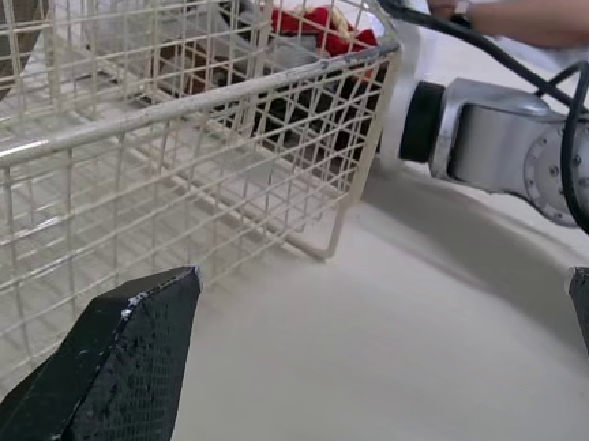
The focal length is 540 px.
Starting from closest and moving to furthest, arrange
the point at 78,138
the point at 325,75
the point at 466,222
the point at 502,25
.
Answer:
the point at 78,138
the point at 325,75
the point at 466,222
the point at 502,25

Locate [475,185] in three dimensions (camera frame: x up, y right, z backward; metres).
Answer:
(0.020, 0.104, -0.303)

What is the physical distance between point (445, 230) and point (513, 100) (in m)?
0.080

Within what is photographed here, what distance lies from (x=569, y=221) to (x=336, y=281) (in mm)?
126

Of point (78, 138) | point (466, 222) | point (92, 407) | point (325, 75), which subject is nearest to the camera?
point (92, 407)

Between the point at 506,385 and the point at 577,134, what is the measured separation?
0.128 metres

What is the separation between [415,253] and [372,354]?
8.0 centimetres

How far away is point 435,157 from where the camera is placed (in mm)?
303

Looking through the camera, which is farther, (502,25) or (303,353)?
(502,25)

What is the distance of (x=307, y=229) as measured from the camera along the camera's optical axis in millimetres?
280

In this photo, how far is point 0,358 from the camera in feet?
0.605

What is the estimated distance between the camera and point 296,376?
0.667 feet

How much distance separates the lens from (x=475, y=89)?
294 mm

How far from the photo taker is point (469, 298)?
0.259 meters

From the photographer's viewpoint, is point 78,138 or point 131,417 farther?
point 78,138

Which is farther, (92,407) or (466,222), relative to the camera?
(466,222)

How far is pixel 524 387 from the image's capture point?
21.6cm

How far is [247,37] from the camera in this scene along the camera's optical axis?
30.5cm

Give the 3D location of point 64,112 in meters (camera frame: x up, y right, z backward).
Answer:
(0.061, -0.129, -0.317)

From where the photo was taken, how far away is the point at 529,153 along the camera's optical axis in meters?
0.273

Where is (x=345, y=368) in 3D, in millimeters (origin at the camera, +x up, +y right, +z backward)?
(-59, 20, -210)

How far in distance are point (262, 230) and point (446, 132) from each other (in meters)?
0.116

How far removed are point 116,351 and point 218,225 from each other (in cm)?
20.1
